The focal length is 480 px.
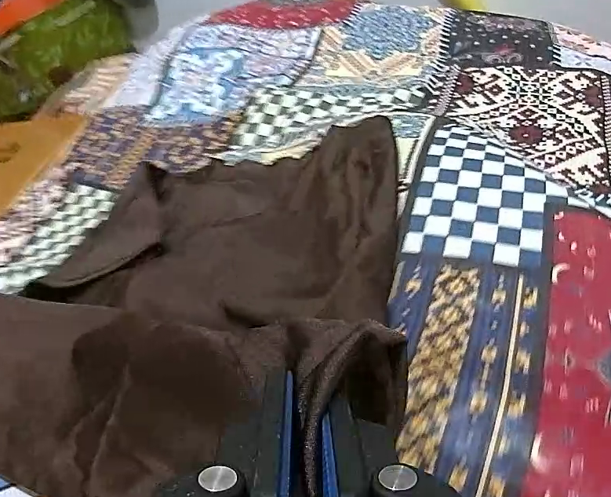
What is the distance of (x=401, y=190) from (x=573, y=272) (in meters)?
0.125

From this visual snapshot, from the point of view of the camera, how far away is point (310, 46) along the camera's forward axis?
2.062 ft

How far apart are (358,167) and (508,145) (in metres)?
0.171

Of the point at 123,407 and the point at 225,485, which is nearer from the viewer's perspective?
the point at 225,485

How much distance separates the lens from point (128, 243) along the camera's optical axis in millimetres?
344

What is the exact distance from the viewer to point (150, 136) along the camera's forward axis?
606 mm

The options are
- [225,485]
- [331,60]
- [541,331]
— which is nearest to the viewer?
[225,485]

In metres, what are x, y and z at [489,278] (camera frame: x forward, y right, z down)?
(0.259, 0.104, 0.016)

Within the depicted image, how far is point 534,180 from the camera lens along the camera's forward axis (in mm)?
295

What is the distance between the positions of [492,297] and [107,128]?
56.8cm

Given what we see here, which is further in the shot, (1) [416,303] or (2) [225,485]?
(1) [416,303]

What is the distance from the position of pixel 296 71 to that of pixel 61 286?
405mm

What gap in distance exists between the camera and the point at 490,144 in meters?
0.347

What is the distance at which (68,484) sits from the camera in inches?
6.01

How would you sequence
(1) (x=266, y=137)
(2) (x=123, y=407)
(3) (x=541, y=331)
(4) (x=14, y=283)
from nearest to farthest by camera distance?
(2) (x=123, y=407), (3) (x=541, y=331), (4) (x=14, y=283), (1) (x=266, y=137)

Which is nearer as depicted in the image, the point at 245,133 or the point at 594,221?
the point at 594,221

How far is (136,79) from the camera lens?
0.686m

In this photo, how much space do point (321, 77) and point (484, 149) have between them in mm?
301

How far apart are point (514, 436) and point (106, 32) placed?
176.7 cm

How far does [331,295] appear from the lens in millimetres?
257

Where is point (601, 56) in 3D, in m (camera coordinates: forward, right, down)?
(0.485, 0.367, -0.241)

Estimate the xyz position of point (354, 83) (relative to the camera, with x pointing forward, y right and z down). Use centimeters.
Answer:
(54.2, 5.7, -19.2)

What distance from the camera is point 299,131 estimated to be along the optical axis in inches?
18.76
